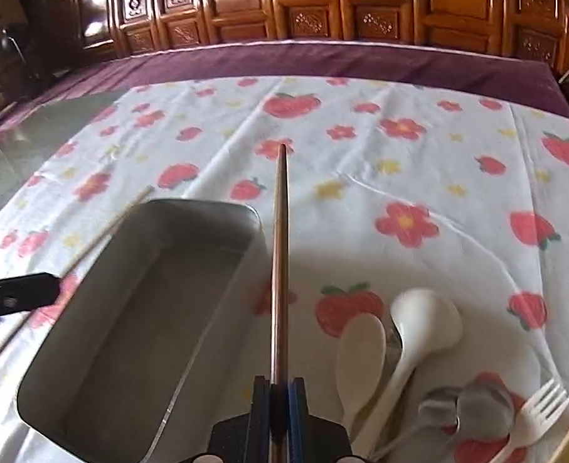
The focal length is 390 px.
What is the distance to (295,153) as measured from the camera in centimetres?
43.6

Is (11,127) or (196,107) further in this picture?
(11,127)

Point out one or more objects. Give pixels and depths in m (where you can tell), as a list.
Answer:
- white fork (541, 406): 0.191 m
- strawberry-and-flower tablecloth (469, 174): 0.375 m
- dark brown chopstick (279, 249)
- tray (193, 206): 0.316 m

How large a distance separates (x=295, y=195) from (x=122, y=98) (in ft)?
1.68

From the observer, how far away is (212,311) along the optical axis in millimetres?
293

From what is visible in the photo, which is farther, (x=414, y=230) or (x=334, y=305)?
(x=414, y=230)

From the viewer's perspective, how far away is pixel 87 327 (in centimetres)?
26.8

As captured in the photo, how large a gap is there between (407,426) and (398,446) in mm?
14

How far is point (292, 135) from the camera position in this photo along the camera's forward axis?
1.535 feet

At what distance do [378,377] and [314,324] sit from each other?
65 millimetres

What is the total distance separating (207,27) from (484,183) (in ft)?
4.05

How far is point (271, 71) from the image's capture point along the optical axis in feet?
3.09

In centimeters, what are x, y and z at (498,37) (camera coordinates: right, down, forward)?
(61.7, -59.9, 91.0)

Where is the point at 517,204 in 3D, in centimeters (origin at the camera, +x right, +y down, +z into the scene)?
(23.2, -3.6, 33.6)

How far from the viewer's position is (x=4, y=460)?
211 mm

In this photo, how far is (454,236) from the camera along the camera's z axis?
1.039 ft

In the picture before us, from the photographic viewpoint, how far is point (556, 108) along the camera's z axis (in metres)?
0.69

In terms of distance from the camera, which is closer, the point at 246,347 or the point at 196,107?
the point at 246,347
